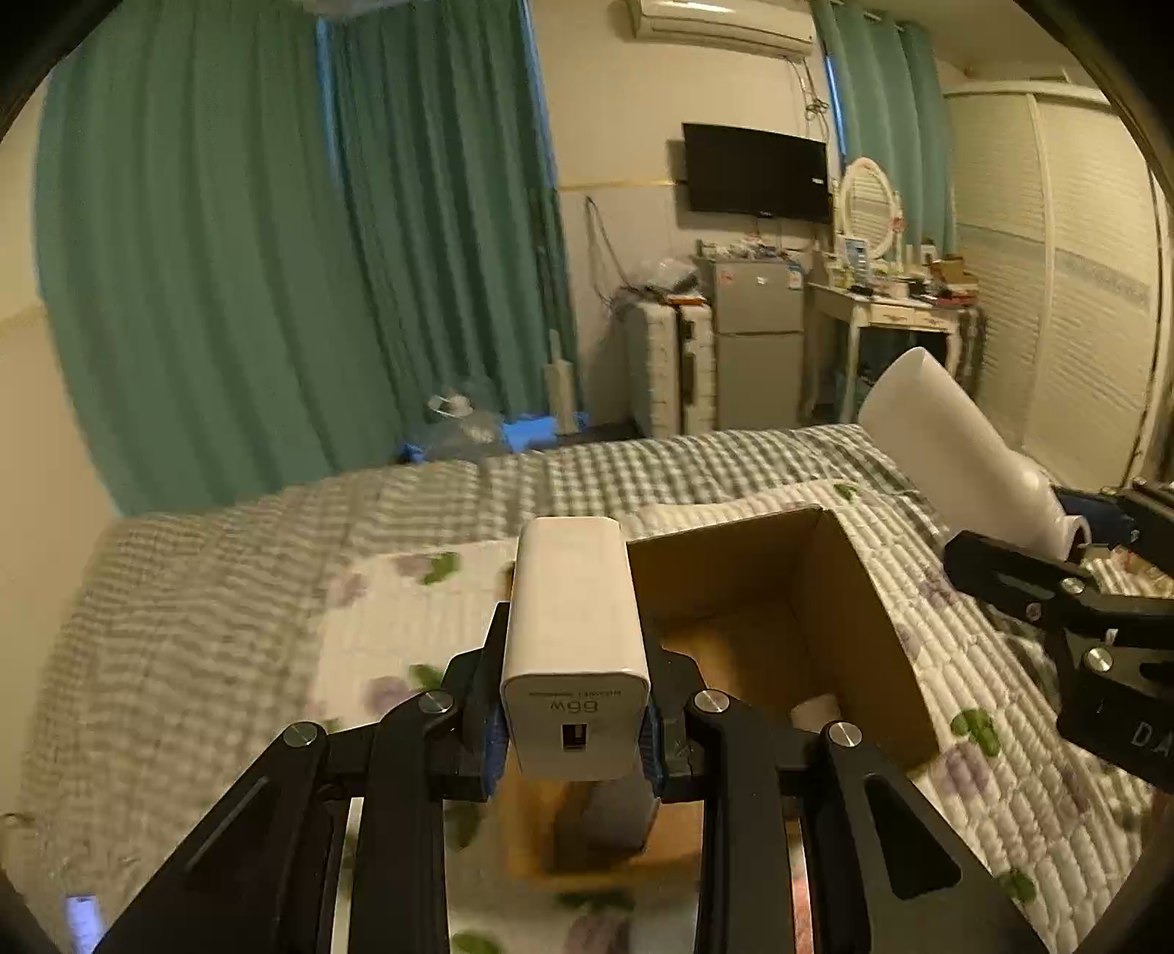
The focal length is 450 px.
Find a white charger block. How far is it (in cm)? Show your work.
Position in the image: (577, 664)
Edges: (505, 649), (643, 649)
Apparent span = 643 - 505 = 138 px
Real span ≈ 2.6 cm
Distance = focal length · real span / apparent span = 450 · 2.6 / 138 = 8.5 cm
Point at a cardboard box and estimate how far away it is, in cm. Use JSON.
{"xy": [780, 617], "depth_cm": 33.0}
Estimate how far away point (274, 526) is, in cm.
44.9
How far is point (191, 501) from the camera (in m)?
0.795
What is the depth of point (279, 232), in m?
1.053
